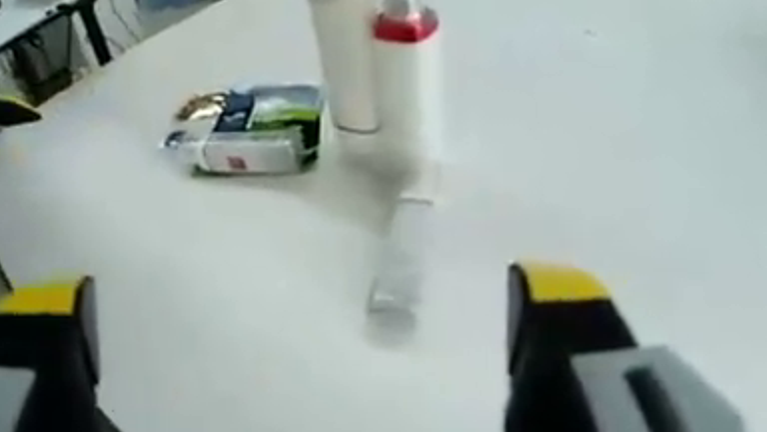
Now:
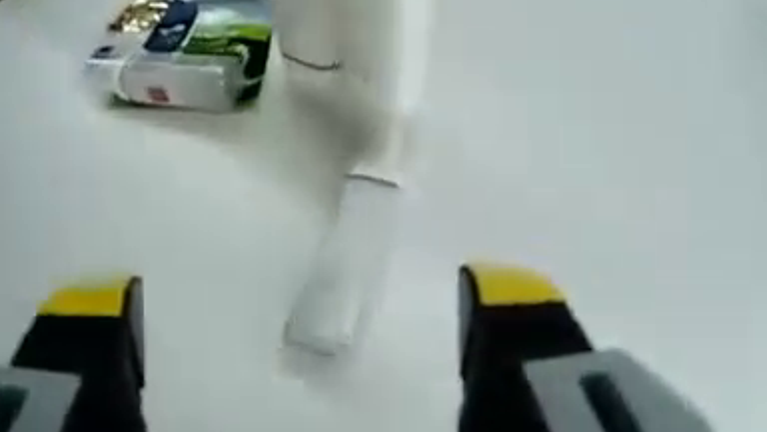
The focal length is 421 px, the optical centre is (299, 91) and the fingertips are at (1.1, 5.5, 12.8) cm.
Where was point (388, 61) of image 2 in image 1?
[417, 123]
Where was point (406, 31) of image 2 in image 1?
[427, 97]
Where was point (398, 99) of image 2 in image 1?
[429, 151]
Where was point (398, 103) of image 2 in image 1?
[429, 154]
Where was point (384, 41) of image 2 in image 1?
[413, 108]
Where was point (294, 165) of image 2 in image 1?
[350, 208]
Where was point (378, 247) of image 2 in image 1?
[422, 267]
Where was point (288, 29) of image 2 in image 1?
[338, 106]
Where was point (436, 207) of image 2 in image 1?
[464, 228]
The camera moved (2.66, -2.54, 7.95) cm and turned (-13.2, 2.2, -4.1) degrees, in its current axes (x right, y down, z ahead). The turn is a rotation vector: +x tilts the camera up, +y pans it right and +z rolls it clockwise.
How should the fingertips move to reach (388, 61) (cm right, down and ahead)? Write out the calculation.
Match in image 1: (417, 123)
Lens distortion: too large to triangulate
Estimated depth: about 19.6 cm
Right of the camera = (x - centre x) * depth / focal length = (388 - 299) * 19.6 / 421 = 4.1 cm
Down from the camera = (y - centre y) * depth / focal length = (61 - 91) * 19.6 / 421 = -1.4 cm
From the fingertips = (right, down, depth) - fingertips = (4.1, -1.4, 19.6) - (1.1, 5.5, 12.8) = (3.0, -6.9, 6.8) cm
If I closed now, would that point be between the fingertips? no
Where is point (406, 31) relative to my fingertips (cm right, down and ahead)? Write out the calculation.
Match in image 1: (427, 97)
Lens distortion: too large to triangulate
Estimated depth: about 18.6 cm
Right of the camera: about 4.9 cm
Down from the camera: about -2.7 cm
From the fingertips = (right, down, depth) - fingertips = (4.9, -2.7, 18.6) - (1.1, 5.5, 12.8) = (3.8, -8.2, 5.8) cm
If I closed now, would that point be between the fingertips? no
